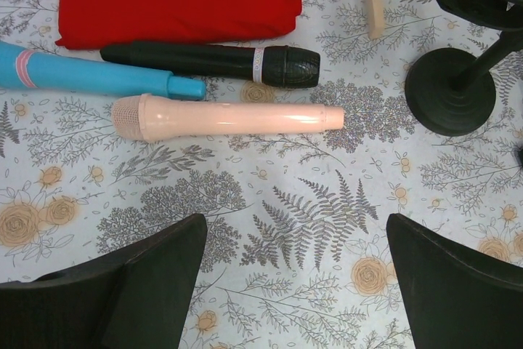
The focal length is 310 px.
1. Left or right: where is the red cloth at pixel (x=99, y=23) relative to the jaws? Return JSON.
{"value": "left"}
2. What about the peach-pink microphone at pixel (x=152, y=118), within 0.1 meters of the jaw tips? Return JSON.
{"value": false}
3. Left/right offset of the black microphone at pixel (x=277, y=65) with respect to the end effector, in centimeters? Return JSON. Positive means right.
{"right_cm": -2.5}
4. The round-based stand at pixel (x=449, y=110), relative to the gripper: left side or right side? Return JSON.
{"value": "right"}
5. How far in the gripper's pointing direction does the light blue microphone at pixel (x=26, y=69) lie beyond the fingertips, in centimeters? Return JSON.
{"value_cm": 19.3}
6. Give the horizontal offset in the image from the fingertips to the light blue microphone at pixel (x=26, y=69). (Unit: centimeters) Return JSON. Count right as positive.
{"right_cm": -26.9}
